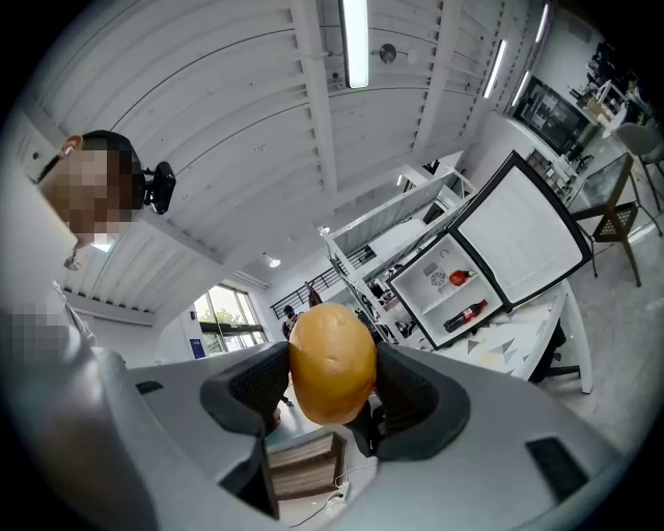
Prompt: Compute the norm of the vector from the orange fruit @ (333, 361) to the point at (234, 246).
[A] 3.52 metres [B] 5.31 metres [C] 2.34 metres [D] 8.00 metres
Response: C

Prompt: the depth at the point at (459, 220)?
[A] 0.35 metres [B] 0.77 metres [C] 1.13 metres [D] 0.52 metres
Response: D

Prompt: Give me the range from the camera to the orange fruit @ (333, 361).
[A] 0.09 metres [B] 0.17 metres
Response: A

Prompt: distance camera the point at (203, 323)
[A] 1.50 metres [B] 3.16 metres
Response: B

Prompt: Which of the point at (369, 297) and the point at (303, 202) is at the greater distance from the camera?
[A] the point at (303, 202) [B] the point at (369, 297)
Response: A

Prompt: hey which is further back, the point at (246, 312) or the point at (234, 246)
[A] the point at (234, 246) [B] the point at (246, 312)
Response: B

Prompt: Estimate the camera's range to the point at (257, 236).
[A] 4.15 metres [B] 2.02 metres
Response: B

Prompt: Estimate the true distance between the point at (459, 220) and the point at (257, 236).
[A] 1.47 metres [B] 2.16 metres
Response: B

